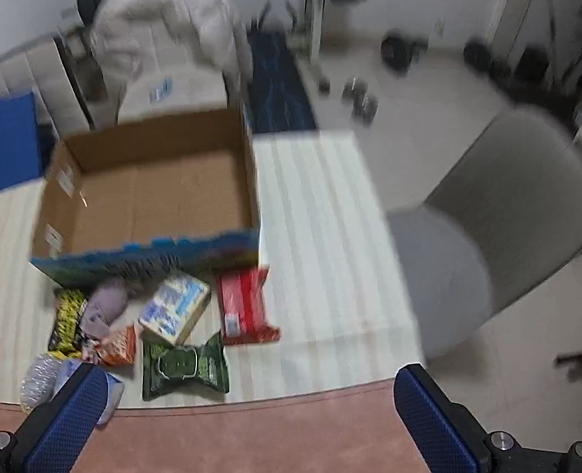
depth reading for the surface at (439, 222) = 941 millimeters.
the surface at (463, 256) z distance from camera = 882 millimeters.
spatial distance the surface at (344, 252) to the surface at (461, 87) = 2325 millimeters.
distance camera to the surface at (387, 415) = 406 millimeters.
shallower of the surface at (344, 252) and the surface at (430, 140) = The surface at (344, 252).
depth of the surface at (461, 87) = 2155 millimeters.
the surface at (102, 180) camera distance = 558 millimeters.
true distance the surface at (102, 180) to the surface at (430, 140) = 1715 millimeters.
